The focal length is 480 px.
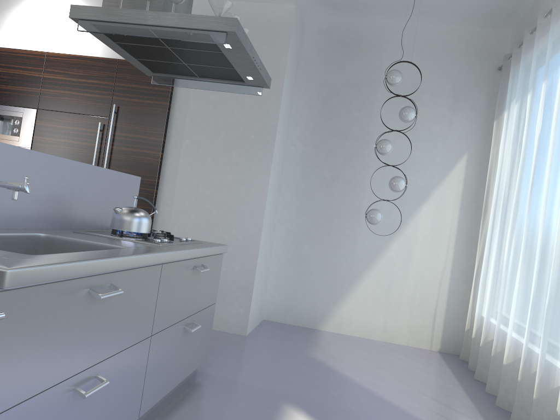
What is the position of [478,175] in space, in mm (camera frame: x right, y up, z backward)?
(2117, 370, -5165)

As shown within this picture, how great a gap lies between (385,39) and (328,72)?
2.34 feet

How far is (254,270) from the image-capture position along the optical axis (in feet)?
15.2

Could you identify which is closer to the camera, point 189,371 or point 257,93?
point 189,371

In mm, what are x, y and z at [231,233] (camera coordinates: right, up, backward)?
(-472, -229, -4674)

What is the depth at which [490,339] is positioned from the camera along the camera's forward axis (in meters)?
4.14

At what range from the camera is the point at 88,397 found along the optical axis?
1833 millimetres

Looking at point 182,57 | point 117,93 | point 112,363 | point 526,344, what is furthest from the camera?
point 117,93

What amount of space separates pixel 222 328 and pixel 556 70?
11.6 ft

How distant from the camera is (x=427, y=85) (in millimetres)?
5288

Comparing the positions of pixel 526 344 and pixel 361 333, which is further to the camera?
pixel 361 333

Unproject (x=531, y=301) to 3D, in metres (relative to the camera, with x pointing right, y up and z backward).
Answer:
(1.68, -0.61, -3.23)

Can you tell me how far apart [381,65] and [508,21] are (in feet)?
4.37

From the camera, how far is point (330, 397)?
3.29 meters

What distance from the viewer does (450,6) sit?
4.86 m

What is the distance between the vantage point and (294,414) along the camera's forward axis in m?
2.91

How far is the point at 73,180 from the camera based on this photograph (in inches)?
108

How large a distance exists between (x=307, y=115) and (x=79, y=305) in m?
4.18

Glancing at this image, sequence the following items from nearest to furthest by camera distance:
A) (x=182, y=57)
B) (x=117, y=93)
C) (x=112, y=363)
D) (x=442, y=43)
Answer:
(x=112, y=363)
(x=182, y=57)
(x=117, y=93)
(x=442, y=43)

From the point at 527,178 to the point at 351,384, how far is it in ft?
6.90

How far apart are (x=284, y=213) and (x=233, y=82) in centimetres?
235

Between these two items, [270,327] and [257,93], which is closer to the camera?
[257,93]

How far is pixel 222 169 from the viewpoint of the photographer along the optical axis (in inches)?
186
